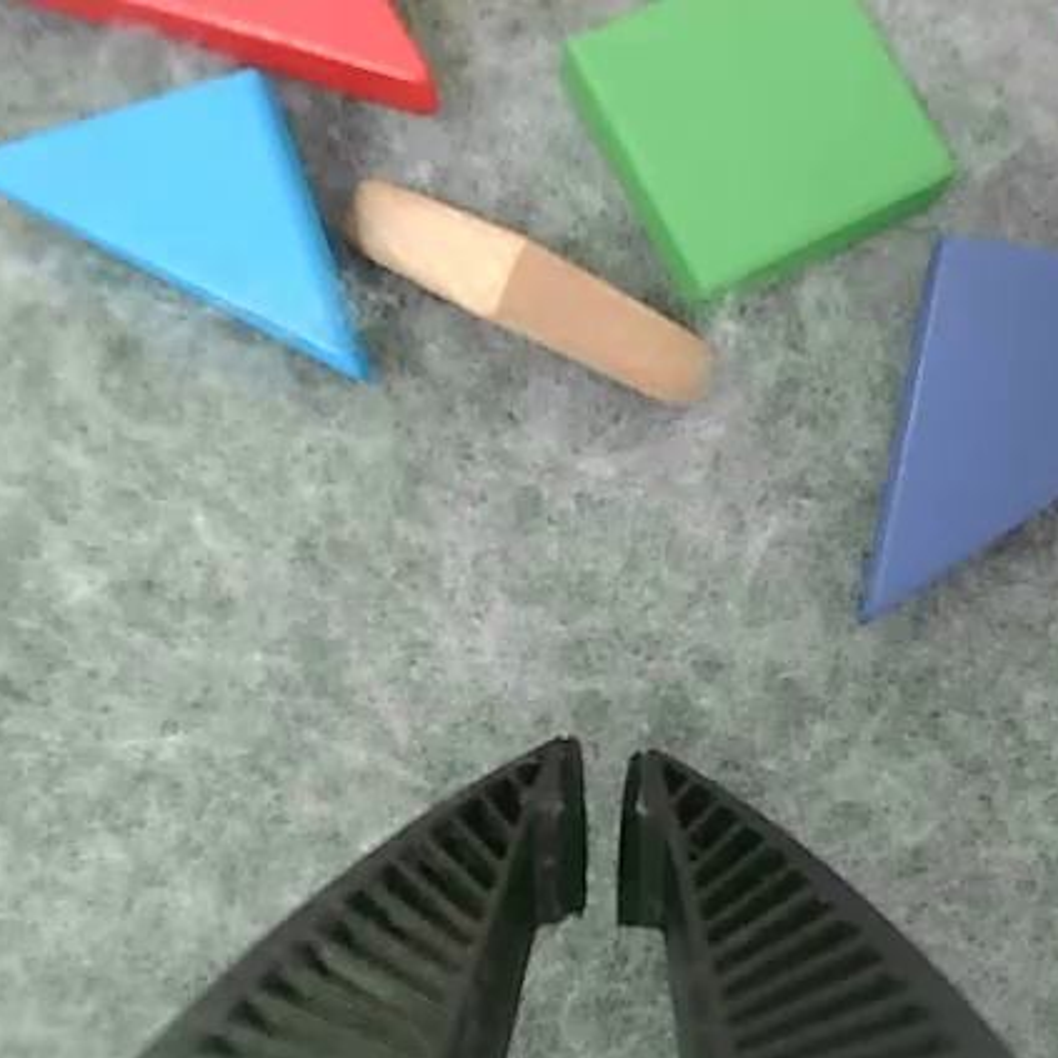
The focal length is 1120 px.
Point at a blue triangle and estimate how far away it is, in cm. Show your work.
Location: (183, 181)
Opposite edges: (160, 274), (262, 77)
Span in the image = √((262 − 160)² + (274 − 77)²) = 222 px
True span ≈ 2.5 cm
Distance = focal length × true span / span in the image = 1120 × 2.5 / 222 = 12.6 cm
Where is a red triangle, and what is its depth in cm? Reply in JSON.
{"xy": [356, 48], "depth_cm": 12.9}
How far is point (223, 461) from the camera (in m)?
0.131
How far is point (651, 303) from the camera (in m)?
0.139
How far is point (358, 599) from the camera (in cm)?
13.2
